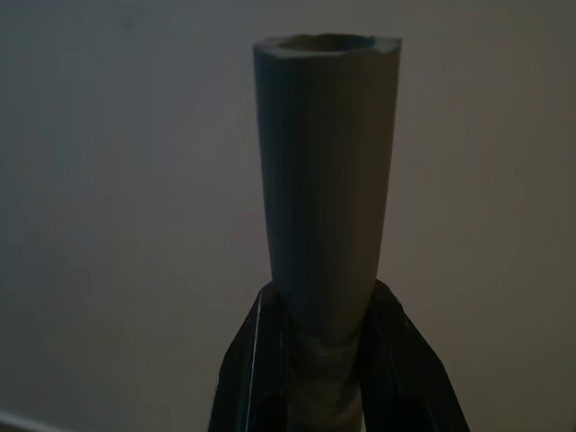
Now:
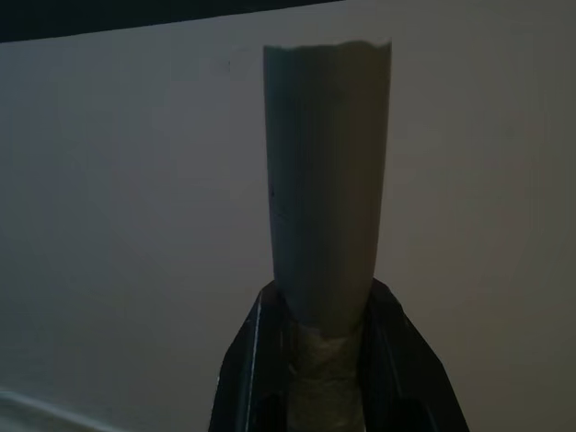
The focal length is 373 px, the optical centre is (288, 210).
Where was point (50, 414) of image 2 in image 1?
out of view
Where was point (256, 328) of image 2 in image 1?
on the gripper
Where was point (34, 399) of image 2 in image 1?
out of view
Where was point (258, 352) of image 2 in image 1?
on the gripper
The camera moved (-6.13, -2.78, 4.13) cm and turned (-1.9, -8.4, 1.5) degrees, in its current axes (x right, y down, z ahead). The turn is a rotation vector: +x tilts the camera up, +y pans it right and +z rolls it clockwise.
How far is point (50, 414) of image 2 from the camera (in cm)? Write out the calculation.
Match in image 1: out of view, so can't triangulate
Estimated depth ≈ 87.8 cm
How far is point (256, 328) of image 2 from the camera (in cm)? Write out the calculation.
Match in image 1: it moves with the camera, so can't triangulate
Estimated depth ≈ 7.5 cm
